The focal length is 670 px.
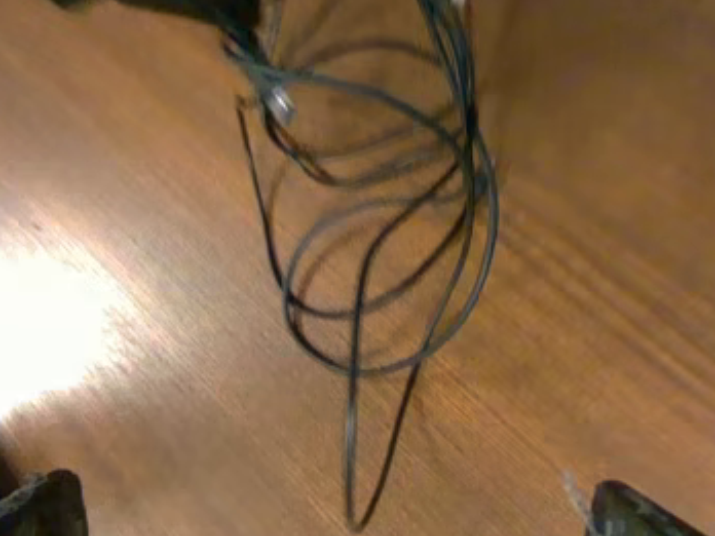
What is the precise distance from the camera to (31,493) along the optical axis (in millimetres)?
81

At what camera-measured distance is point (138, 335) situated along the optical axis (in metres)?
0.42

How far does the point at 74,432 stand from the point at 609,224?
1.131 feet

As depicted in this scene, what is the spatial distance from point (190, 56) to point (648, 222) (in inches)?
12.63

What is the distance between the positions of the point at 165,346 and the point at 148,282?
0.04m

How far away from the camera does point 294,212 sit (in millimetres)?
408

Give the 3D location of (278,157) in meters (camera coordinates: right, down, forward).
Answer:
(-0.050, -0.070, 0.421)

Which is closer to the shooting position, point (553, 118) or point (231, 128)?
point (553, 118)

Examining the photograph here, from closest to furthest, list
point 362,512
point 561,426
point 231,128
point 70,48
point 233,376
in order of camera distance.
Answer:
point 561,426
point 362,512
point 233,376
point 231,128
point 70,48

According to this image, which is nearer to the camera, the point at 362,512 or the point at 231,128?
the point at 362,512

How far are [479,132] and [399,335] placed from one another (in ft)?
0.40

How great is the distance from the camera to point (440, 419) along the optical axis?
13.68 inches

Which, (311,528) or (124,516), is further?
(124,516)

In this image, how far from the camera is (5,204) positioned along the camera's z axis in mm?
495

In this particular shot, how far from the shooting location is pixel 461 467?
1.109ft

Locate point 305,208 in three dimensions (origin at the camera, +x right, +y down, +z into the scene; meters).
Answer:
(-0.032, -0.036, 0.406)

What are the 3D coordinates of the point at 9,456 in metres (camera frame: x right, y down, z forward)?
(-0.232, 0.126, 0.437)

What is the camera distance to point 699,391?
31.0cm

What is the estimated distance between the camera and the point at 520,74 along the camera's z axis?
1.244ft

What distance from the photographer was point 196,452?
0.39 m

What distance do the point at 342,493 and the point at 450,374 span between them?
86 mm

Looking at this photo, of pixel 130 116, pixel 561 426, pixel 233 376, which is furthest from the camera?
pixel 130 116

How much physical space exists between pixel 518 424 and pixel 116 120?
1.134 ft
